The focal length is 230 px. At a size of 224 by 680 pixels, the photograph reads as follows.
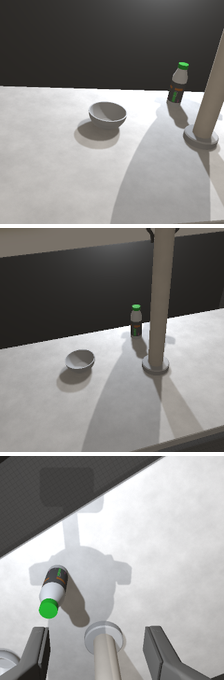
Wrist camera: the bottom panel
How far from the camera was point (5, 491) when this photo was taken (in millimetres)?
1051

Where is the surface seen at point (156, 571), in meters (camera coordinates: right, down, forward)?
(0.091, 0.007, 0.507)

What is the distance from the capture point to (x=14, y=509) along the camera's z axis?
3.571 ft

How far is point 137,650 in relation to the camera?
586 millimetres

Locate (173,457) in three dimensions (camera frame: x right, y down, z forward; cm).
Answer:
(10.7, -19.6, 42.0)

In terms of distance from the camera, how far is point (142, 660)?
1.965ft

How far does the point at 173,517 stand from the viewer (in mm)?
464

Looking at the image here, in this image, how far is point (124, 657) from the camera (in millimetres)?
591

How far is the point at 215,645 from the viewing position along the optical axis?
60.0cm

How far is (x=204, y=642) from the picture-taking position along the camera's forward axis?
594 millimetres

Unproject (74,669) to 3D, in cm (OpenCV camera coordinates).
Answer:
(-9.6, 25.6, 59.2)

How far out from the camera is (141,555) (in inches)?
19.21
